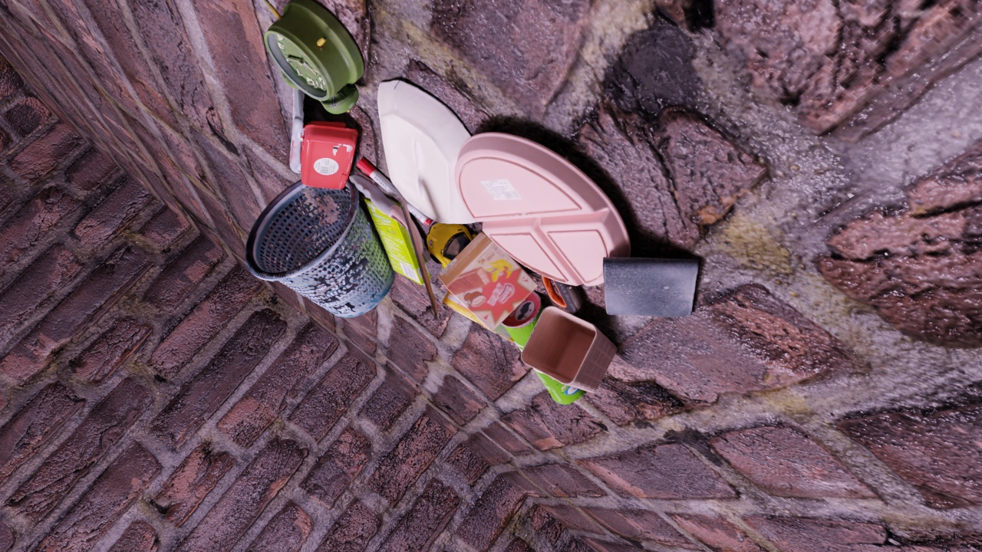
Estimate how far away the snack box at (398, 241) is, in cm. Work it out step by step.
Edge pixels: (366, 198), (423, 284)
Actual size ~ 17.4 cm
Apparent size = sqrt((423 - 366)**2 + (284 - 198)**2) = 103 px
Focal length ~ 700 px
Depth = focal length * actual size / apparent size = 700 * 17.4 / 103 = 118.3 cm
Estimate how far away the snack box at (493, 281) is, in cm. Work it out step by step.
Edge pixels: (455, 257), (511, 313)
Actual size ~ 11.1 cm
Apparent size = sqrt((511 - 455)**2 + (313 - 257)**2) = 79 px
Depth = focal length * actual size / apparent size = 700 * 11.1 / 79 = 98.4 cm
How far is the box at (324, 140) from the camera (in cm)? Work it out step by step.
Edge pixels: (303, 94), (303, 184)
Actual size ~ 13.8 cm
Apparent size = 184 - 94 = 90 px
Depth = focal length * actual size / apparent size = 700 * 13.8 / 90 = 107.3 cm
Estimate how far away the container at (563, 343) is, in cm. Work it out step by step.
Edge pixels: (532, 332), (607, 369)
Actual size ~ 12.0 cm
Apparent size = sqrt((607 - 532)**2 + (369 - 332)**2) = 84 px
Depth = focal length * actual size / apparent size = 700 * 12.0 / 84 = 100.0 cm
